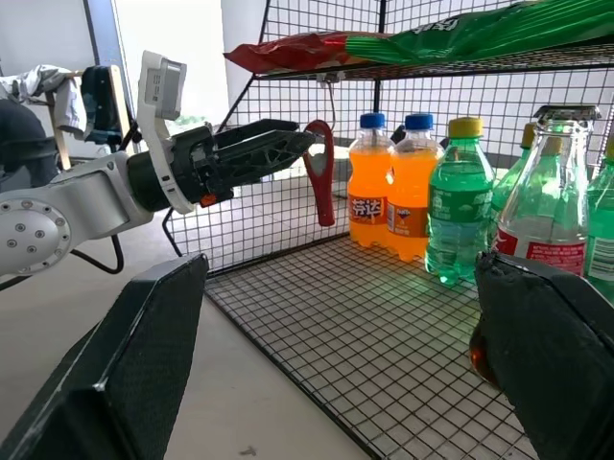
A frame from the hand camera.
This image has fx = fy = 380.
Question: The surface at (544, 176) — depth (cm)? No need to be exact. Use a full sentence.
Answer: The surface at (544, 176) has a depth from the camera of 22cm.

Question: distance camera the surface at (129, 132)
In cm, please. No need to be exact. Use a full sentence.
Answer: From where the picture was taken, the surface at (129, 132) is about 30cm away.

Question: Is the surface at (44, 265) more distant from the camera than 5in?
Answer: Yes

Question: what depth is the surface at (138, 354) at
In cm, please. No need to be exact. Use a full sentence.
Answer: In camera coordinates, the surface at (138, 354) has a depth of 6cm.

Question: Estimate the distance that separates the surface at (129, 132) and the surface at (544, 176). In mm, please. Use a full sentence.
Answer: In the real scene, the surface at (129, 132) and the surface at (544, 176) are separated by 296mm, point to point.

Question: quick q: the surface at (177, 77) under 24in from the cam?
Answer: Yes

